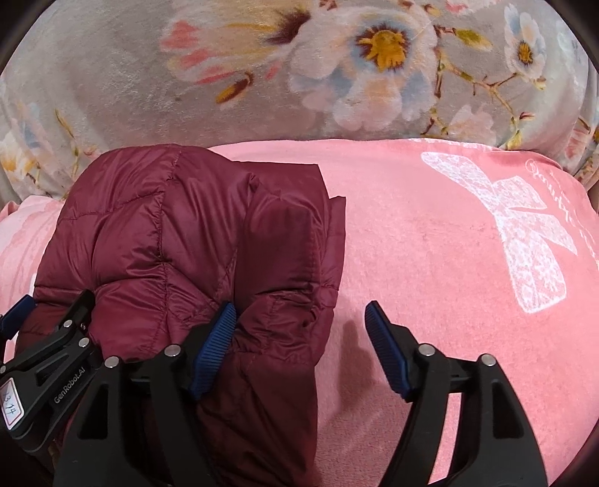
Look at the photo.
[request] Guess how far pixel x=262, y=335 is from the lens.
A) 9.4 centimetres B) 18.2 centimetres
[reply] A) 9.4 centimetres
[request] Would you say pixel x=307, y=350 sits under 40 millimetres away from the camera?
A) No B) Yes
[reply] A) No
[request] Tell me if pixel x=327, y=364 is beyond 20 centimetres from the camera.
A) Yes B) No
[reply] B) No
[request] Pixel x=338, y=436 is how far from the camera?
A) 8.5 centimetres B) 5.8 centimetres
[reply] A) 8.5 centimetres
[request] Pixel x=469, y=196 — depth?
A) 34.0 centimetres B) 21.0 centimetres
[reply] B) 21.0 centimetres
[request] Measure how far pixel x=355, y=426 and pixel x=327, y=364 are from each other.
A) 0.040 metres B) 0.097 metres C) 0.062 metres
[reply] A) 0.040 metres
